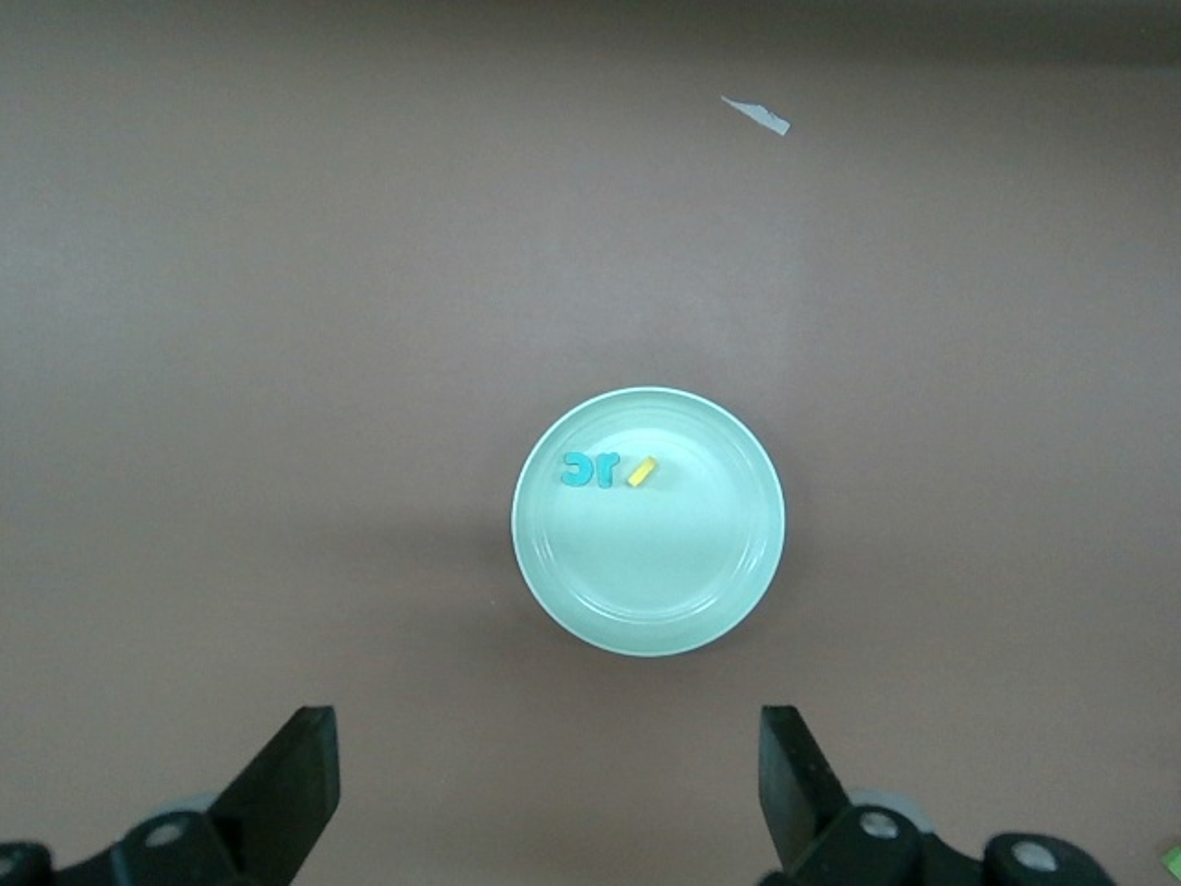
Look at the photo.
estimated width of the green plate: 20 cm.
